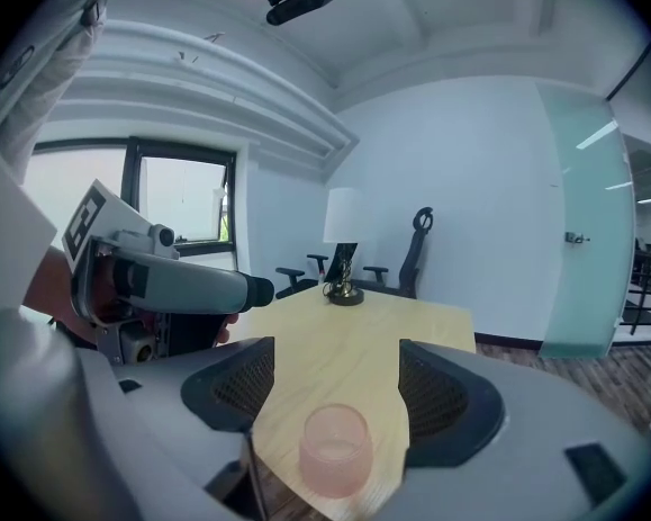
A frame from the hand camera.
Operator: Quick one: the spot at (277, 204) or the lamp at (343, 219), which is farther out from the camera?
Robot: spot at (277, 204)
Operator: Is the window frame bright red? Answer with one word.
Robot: No
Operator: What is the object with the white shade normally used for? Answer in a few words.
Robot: Giving light
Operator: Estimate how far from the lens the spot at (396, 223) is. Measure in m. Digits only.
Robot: 1.48
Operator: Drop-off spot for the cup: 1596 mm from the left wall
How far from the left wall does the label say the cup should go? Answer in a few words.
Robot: 1596 mm
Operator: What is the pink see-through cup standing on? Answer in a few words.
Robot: A light wooden table
